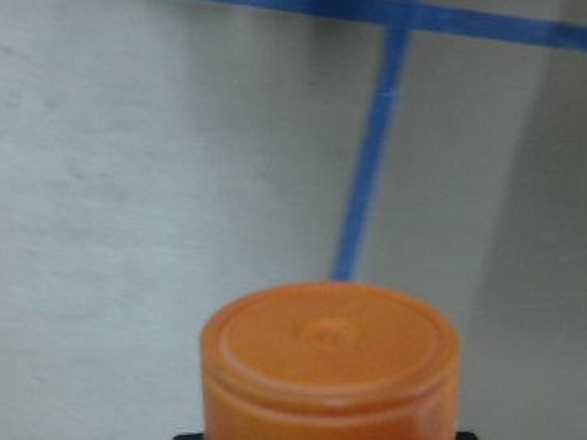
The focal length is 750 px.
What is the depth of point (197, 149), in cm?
31.4
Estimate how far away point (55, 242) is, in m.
0.327
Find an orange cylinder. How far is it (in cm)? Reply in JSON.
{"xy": [329, 377], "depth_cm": 12.0}
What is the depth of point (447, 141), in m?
0.316
